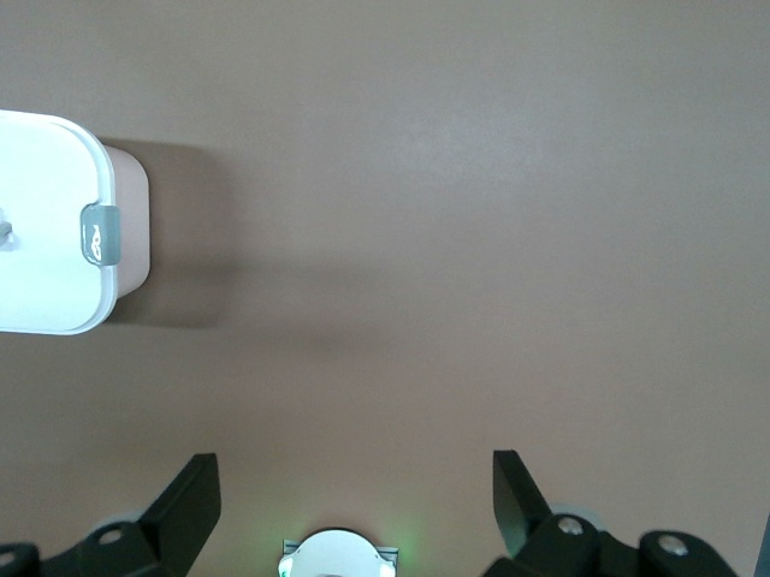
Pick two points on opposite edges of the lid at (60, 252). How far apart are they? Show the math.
Actual size ≈ 23.5 cm
Endpoints: (60, 118), (60, 333)
Apparent size = 333 − 118 = 215 px
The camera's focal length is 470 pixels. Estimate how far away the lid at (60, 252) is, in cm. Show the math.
Depth = focal length × actual size / apparent size = 470 × 23.5 / 215 = 51.4 cm
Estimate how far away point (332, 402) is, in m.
0.699
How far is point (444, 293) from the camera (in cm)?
66.3
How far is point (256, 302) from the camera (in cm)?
66.9
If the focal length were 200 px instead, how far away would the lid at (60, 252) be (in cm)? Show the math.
Depth = focal length × actual size / apparent size = 200 × 23.5 / 215 = 21.9 cm
